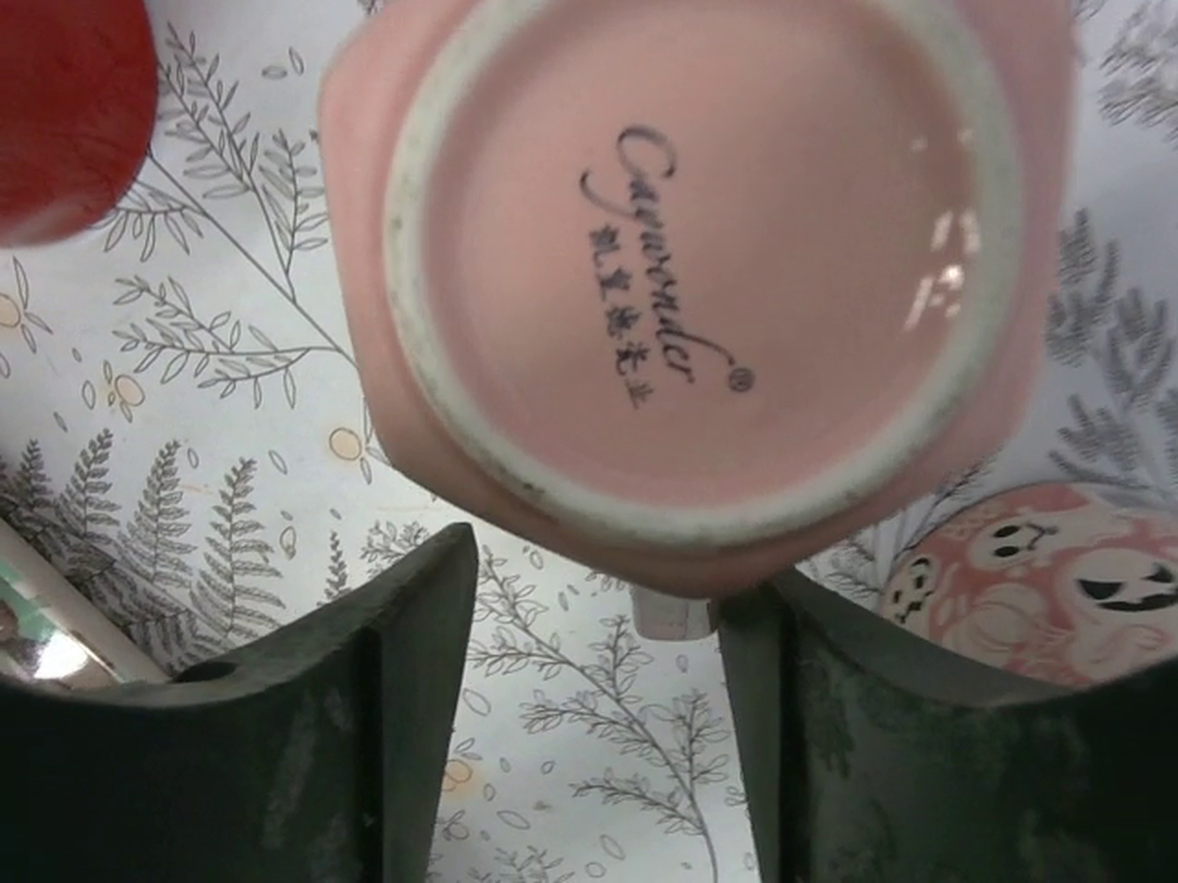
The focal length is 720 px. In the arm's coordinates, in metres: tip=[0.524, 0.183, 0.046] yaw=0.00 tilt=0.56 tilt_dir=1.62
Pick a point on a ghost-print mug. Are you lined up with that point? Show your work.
Ghost-print mug: pixel (1042, 571)
Going straight down, the gripper lands at: (593, 484)
Offset right in the picture ≈ 0.094 m
Offset up in the picture ≈ -0.007 m
Picture right, in the arm's axes = (cos(yaw), sin(yaw)) = (cos(0.00), sin(0.00)) = (1.000, 0.000)
Picture up, in the arm's axes = (-sin(yaw), cos(yaw)) = (0.000, 1.000)
Move = offset right · picture right + offset up · picture up = 0.094 · (1.000, 0.000) + (-0.007) · (0.000, 1.000) = (0.094, -0.007) m
New position = tip + move = (0.524, 0.183) + (0.094, -0.007) = (0.618, 0.176) m
Distance to move = √(0.094² + (-0.007)²) = 0.094 m
Lined up (within 0.02 m)? 0.094 ≥ 0.02, so no
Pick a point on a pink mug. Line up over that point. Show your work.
Pink mug: pixel (702, 258)
Going straight down, the gripper lands at: (593, 484)
Offset right in the picture ≈ 0.015 m
Offset up in the picture ≈ 0.060 m
Picture right, in the arm's axes = (cos(yaw), sin(yaw)) = (cos(0.00), sin(0.00)) = (1.000, 0.000)
Picture up, in the arm's axes = (-sin(yaw), cos(yaw)) = (0.000, 1.000)
Move = offset right · picture right + offset up · picture up = 0.015 · (1.000, 0.000) + 0.060 · (0.000, 1.000) = (0.015, 0.060) m
New position = tip + move = (0.524, 0.183) + (0.015, 0.060) = (0.539, 0.243) m
Distance to move = √(0.015² + 0.060²) = 0.062 m
Lined up already (within 0.02 m)? 0.062 ≥ 0.02, so no
